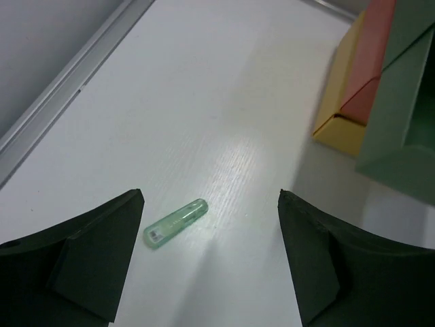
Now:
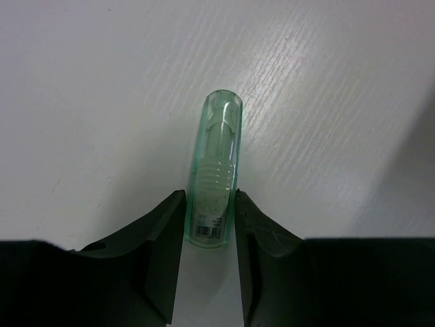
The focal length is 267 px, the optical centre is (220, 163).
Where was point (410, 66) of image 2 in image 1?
[281, 176]
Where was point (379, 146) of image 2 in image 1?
[275, 209]
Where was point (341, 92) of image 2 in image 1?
[256, 188]
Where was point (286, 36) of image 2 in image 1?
[231, 168]
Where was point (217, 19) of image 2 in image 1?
[203, 163]
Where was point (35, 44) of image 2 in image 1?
[128, 177]
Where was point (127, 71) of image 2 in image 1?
[167, 185]
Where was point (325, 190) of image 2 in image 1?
[256, 230]
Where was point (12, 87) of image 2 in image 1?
[117, 195]
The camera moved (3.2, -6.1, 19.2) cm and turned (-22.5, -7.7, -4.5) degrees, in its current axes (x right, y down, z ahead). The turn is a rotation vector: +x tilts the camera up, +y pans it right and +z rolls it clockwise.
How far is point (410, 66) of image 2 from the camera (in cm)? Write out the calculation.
Same point in image 1: (281, 176)
Lens distortion: small
Without the rotation = (281, 176) rotated by (22.5, 7.7, 4.5) degrees = (329, 72)
Disparity in x = 329 − 410 = -81 px
Pixels from centre = 329 − 220 = 109 px
Depth = (focal length × move right − pixels from centre × move ahead) / disparity = (267 × 3.2 − 109 × 19.2) / (-81) = (854.4 − 2092.8) / (-81) = -1238.4 / (-81) = 15.3 cm
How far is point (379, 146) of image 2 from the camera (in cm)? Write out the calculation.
Same point in image 1: (275, 209)
Lens distortion: small
Without the rotation = (275, 209) rotated by (22.5, 7.7, 4.5) degrees = (315, 108)
Disparity in x = 315 − 379 = -64 px
Pixels from centre = 315 − 220 = 95 px
Depth = (focal length × move right − pixels from centre × move ahead) / disparity = (267 × 3.2 − 95 × 19.2) / (-64) = (854.4 − 1824) / (-64) = -969.6 / (-64) = 15.2 cm
